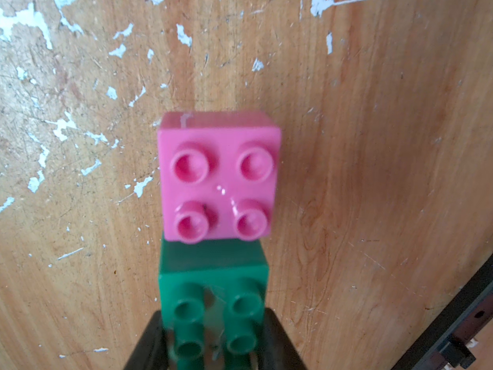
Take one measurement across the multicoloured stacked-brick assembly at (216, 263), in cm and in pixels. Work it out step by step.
Actual span ~ 3.0 cm
Endpoints: (160, 263), (266, 263)
Span in pixels = 266 - 160 = 106 px
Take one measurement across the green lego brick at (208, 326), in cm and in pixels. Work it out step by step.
Actual span ~ 2.8 cm
Endpoints: (164, 326), (260, 326)
Span in pixels = 260 - 164 = 96 px
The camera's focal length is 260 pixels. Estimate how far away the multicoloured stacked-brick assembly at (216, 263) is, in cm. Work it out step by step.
Depth = focal length * actual span / span in pixels = 260 * 3.0 / 106 = 7.4 cm
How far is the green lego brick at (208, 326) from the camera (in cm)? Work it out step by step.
Depth = focal length * actual span / span in pixels = 260 * 2.8 / 96 = 7.6 cm
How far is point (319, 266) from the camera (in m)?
0.227
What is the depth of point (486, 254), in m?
0.246
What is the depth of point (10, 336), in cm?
21.7
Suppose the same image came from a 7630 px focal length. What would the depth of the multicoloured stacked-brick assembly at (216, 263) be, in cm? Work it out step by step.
Depth = focal length * actual span / span in pixels = 7630 * 3.0 / 106 = 215.9 cm
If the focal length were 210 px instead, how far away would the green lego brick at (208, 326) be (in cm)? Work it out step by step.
Depth = focal length * actual span / span in pixels = 210 * 2.8 / 96 = 6.1 cm
